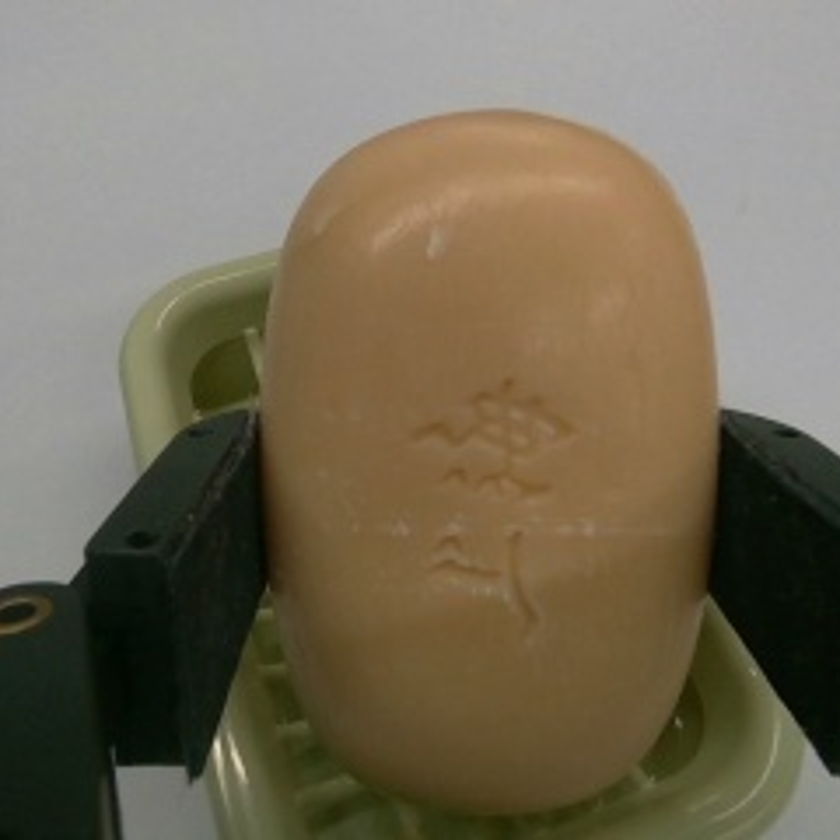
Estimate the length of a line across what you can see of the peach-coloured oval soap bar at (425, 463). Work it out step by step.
Physical span ≈ 5.3 cm
Edge pixels: (264, 463), (715, 463)
Apparent span = 715 - 264 = 451 px
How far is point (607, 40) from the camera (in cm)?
23.2
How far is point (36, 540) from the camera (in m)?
0.154
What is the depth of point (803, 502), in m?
0.077
